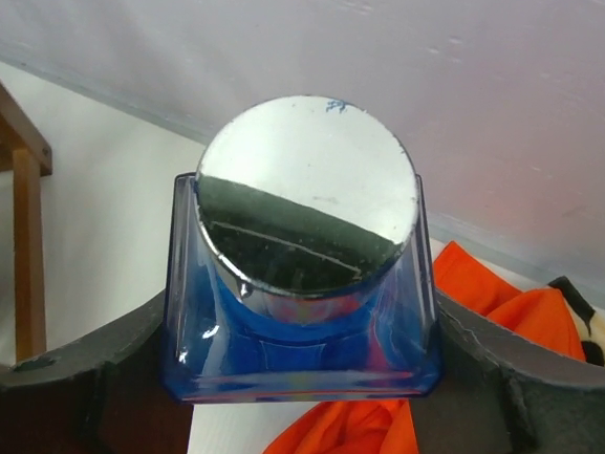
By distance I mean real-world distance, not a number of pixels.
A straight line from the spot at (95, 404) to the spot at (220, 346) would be 31mm long.
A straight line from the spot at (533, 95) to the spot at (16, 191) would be 370mm long.
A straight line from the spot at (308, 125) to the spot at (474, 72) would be 225mm long.
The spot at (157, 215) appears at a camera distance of 397mm.
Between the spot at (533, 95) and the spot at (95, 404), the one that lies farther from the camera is the spot at (533, 95).
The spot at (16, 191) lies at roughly 348mm from the camera.
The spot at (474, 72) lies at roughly 269mm from the camera.
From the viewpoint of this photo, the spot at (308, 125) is 83mm away.
